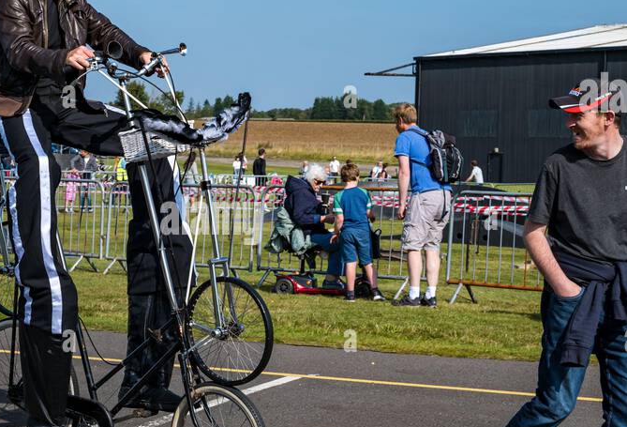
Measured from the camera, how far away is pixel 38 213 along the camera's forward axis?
230 inches

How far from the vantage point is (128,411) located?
23.7 feet

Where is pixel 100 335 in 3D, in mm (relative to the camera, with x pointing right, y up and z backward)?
(-1882, -1078, -10990)

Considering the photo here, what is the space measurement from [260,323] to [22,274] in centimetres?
117

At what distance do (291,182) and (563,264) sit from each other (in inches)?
402

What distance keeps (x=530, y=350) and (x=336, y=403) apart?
298 centimetres

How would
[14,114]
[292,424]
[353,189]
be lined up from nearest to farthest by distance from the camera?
[14,114], [292,424], [353,189]

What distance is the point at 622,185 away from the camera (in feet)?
18.0

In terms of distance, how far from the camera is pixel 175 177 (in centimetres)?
632

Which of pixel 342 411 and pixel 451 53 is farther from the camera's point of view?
pixel 451 53

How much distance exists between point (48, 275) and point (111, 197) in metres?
11.9

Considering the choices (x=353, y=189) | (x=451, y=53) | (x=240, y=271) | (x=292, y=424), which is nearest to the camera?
(x=292, y=424)

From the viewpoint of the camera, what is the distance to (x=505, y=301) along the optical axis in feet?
48.8

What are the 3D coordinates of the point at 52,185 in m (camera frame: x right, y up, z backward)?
(-1.24, 0.13, -5.87)

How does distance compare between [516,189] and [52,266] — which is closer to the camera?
[52,266]

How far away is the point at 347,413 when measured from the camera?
787 cm

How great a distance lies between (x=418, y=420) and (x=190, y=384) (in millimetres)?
2300

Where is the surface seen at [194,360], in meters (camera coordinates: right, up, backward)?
(-0.56, -0.69, -5.89)

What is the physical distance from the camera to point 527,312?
13574 mm

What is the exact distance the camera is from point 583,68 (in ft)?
186

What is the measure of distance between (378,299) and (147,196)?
8361 millimetres

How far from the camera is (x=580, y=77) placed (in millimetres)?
56865

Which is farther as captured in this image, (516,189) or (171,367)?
(516,189)
